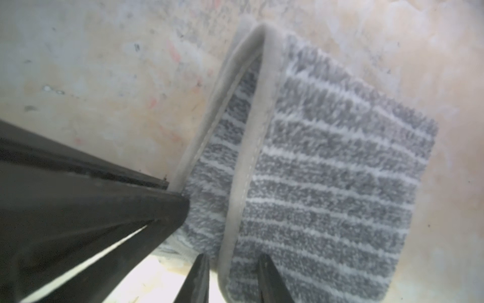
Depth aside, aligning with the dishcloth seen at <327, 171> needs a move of two inches right and two inches up.
